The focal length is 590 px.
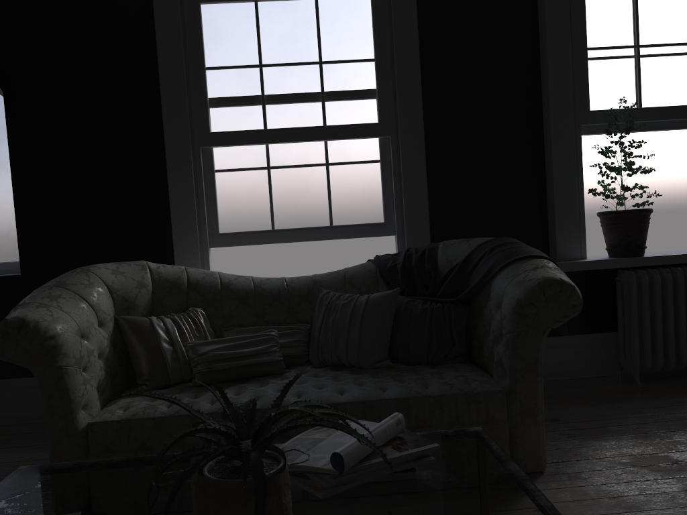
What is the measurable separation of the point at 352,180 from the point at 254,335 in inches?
60.6

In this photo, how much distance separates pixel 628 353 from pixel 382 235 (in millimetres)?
1976

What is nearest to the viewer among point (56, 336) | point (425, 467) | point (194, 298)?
point (425, 467)

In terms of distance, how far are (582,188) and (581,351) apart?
1237 mm

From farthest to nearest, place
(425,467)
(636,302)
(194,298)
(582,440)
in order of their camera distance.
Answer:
1. (636,302)
2. (194,298)
3. (582,440)
4. (425,467)

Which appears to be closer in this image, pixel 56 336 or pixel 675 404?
pixel 56 336

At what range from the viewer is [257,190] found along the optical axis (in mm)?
4343

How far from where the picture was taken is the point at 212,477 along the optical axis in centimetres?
117

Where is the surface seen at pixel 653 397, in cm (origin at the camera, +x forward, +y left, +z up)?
(393, -205, -85)

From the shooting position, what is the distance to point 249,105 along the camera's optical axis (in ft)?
14.0

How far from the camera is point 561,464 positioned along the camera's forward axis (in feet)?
9.70

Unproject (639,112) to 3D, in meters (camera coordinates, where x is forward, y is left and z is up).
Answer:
(4.39, -2.19, 1.15)

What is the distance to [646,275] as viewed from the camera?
4.18 m

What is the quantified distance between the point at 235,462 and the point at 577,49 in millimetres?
4166

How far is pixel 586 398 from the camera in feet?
13.2

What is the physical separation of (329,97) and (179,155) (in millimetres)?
1147

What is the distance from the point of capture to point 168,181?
4193mm

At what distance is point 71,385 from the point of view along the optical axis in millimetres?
2756

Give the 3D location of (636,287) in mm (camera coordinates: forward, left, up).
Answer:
(4172, -2054, -126)

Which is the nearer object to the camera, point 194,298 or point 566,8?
point 194,298

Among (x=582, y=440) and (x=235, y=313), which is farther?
(x=235, y=313)

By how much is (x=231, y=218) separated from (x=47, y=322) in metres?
1.77

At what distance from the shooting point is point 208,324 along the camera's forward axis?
11.7 feet
